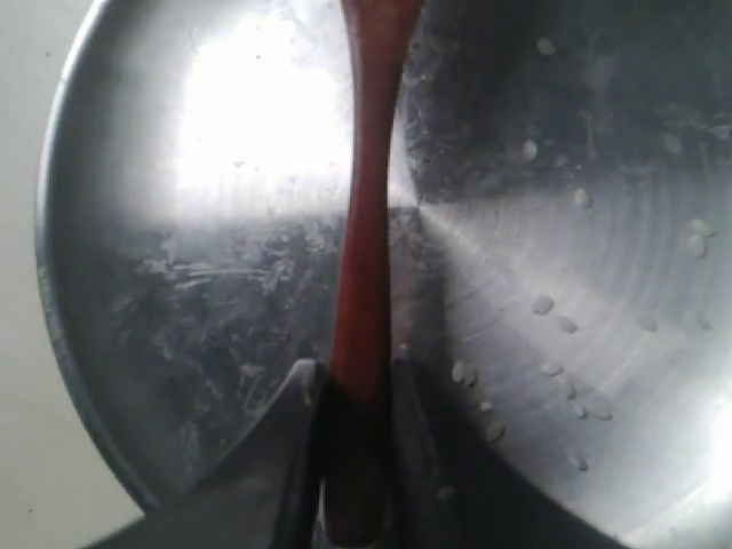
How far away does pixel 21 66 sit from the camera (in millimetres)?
180

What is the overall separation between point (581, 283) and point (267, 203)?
0.083 meters

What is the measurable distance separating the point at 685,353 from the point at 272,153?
11.2 centimetres

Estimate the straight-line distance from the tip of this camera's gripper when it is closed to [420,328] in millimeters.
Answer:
28

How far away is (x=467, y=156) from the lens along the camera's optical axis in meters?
0.142

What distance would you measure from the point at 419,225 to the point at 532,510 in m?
0.085

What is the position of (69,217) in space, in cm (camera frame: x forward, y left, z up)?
(15.5, 8.0, 0.9)

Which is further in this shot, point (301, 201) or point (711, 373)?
point (301, 201)

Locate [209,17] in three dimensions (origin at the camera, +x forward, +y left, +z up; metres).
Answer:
(0.156, 0.043, 0.064)

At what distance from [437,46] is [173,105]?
75 millimetres

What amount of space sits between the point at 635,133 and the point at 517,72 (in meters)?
0.031

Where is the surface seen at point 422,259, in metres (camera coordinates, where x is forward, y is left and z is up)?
(0.143, -0.015, -0.002)

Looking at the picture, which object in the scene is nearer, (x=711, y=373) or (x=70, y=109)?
(x=711, y=373)

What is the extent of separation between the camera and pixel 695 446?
12.4 cm

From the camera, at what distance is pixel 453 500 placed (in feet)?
0.227

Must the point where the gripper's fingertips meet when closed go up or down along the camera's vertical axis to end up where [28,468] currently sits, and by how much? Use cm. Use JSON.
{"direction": "down", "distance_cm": 3.3}

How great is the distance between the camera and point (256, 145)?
15.4 centimetres

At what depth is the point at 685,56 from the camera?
131 mm

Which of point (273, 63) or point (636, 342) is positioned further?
point (273, 63)

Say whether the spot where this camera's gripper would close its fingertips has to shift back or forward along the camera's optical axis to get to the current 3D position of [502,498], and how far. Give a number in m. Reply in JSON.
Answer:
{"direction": "back", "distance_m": 0.050}

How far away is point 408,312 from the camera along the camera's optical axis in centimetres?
14.2

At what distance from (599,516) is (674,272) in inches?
2.26

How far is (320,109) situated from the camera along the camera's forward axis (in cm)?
15.1

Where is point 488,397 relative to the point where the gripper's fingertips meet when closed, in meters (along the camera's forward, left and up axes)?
(0.017, -0.031, -0.004)

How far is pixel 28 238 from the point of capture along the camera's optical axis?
0.175m
